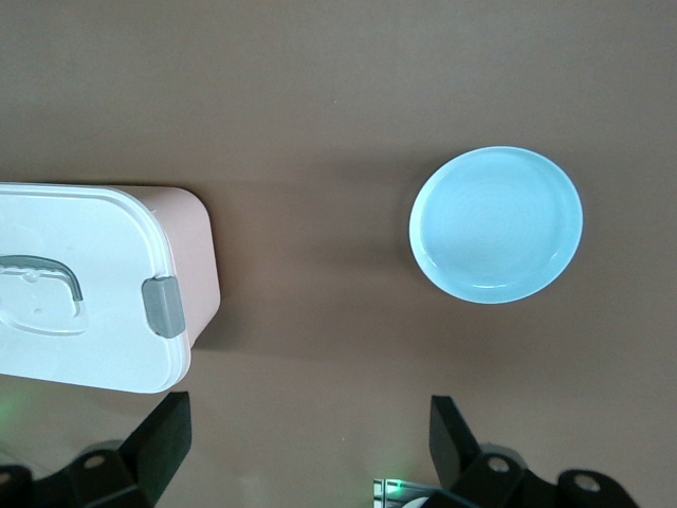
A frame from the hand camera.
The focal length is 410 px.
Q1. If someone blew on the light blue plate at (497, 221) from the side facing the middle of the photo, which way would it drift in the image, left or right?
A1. Right

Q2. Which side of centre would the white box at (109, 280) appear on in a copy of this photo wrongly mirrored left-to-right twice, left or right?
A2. Left

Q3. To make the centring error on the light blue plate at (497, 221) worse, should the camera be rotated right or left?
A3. Left

